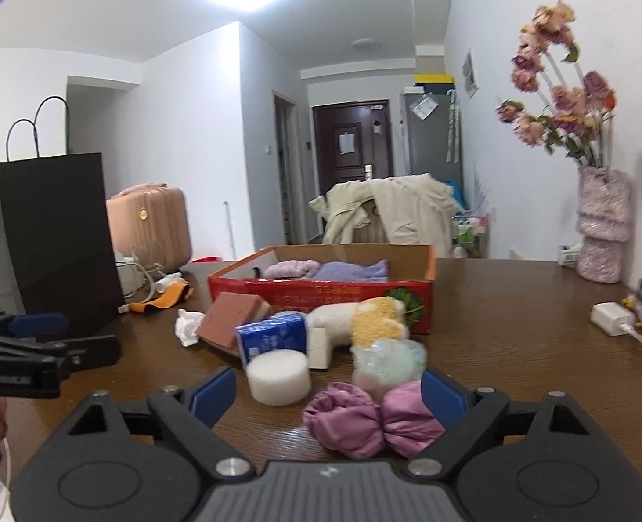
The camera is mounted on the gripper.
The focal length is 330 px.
the depth at the point at (227, 131)? Answer in a sentence.
=> In camera coordinates, the point at (227, 131) has a depth of 278.6 cm.
How far does the point at (247, 239) sit from the point at (75, 258)? Reply in plain English.
=> Straight-line distance, the point at (75, 258) to the point at (247, 239): 260.4 cm.
Are the camera and the point at (360, 81) less than 200 cm apart? Reply YES or NO.
=> NO.
